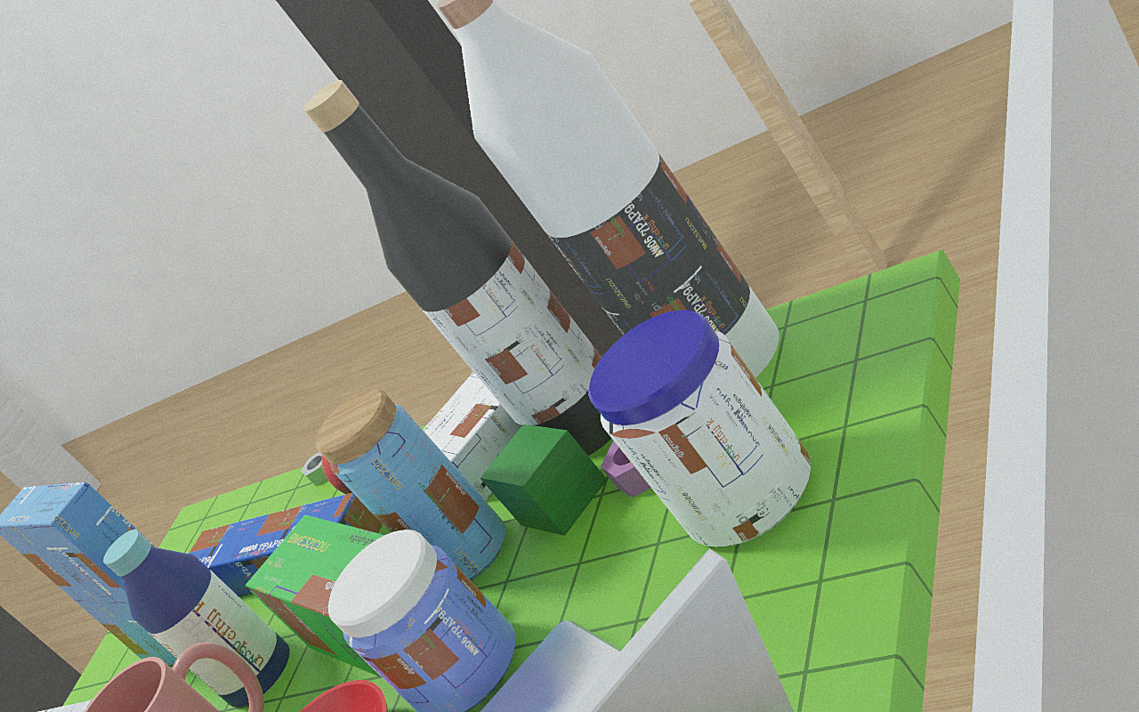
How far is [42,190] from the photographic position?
13.158 ft

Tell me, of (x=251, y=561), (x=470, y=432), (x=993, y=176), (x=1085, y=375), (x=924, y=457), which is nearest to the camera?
(x=1085, y=375)

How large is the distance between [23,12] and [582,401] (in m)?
3.140

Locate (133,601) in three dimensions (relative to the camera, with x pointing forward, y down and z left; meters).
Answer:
(0.967, 0.167, 0.297)

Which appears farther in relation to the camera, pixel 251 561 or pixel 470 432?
pixel 251 561

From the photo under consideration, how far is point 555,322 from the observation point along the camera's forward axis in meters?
0.956

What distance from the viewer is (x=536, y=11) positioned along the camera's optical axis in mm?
3320

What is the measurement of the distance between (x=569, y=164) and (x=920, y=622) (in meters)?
0.333

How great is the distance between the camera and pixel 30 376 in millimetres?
4541

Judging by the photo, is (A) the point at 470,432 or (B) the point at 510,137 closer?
(B) the point at 510,137

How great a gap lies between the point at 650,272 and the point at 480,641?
0.817 ft

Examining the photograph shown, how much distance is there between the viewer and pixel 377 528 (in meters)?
1.080

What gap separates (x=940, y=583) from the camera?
2006 mm

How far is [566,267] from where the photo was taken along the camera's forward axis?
8.121 feet

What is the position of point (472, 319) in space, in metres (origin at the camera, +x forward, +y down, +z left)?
(0.928, -0.024, 0.063)

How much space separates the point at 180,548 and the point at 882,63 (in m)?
2.372

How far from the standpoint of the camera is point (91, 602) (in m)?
1.091
